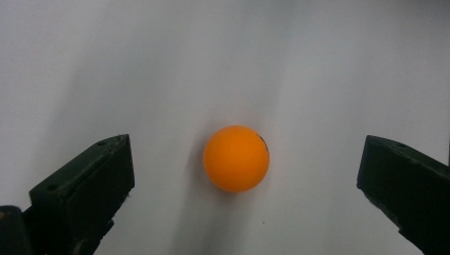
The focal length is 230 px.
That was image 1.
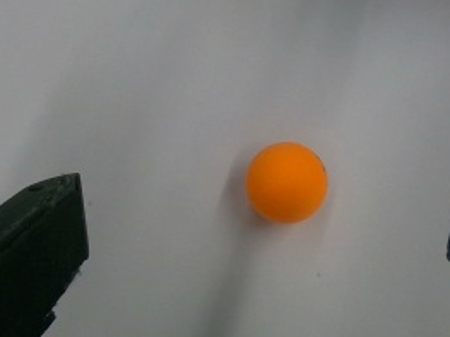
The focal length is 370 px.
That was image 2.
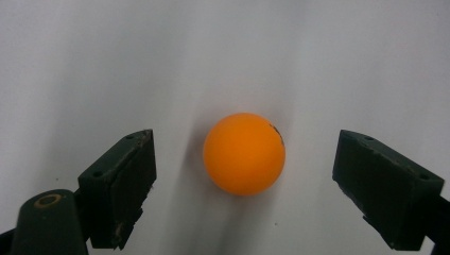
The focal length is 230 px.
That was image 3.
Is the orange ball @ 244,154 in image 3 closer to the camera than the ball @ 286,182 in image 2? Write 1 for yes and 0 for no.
1
